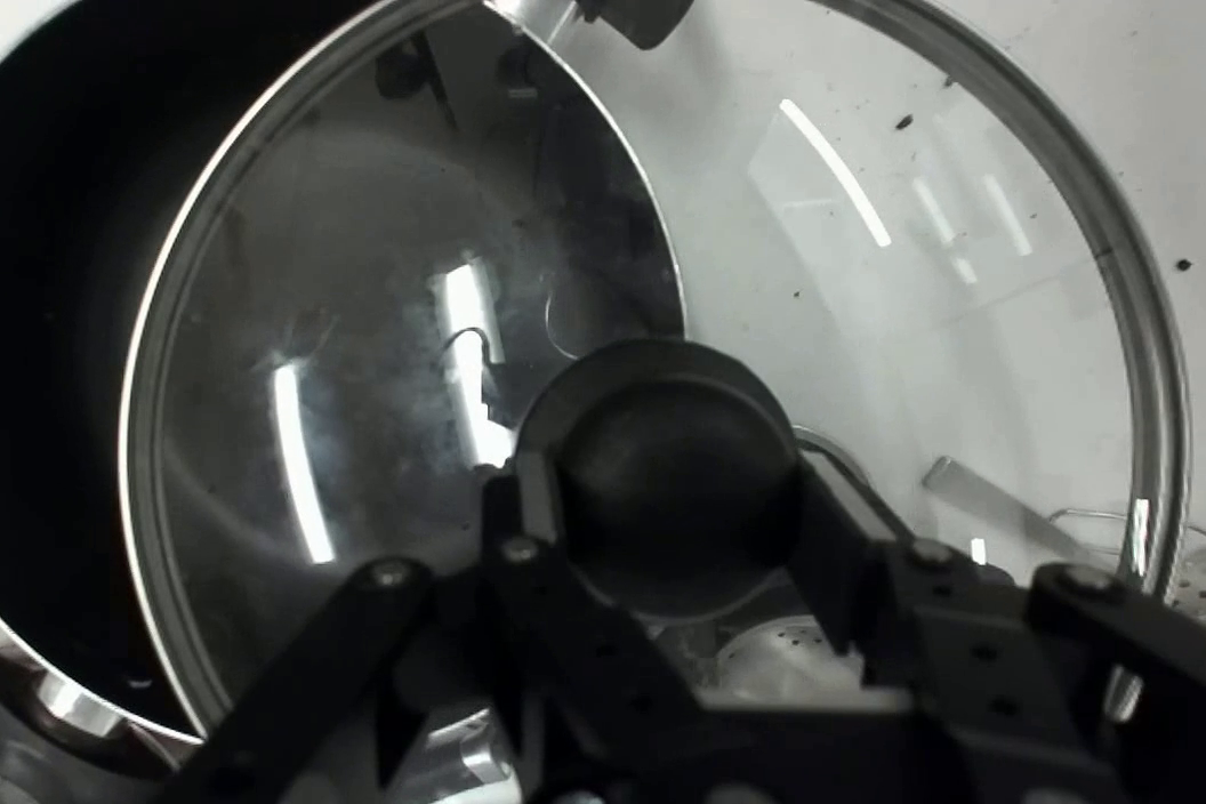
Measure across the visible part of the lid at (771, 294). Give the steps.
Actual span ≈ 24.0 cm
Edge pixels: (126, 389), (1143, 240)
Span in the image = √((1143 − 126)² + (389 − 240)²) = 1028 px
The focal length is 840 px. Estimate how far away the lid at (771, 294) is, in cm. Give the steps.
Distance = focal length × actual span / span in the image = 840 × 24.0 / 1028 = 19.6 cm
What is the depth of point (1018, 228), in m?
0.340
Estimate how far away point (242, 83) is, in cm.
29.7
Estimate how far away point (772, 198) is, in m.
0.345
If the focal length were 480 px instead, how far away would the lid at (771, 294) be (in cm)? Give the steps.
Distance = focal length × actual span / span in the image = 480 × 24.0 / 1028 = 11.2 cm
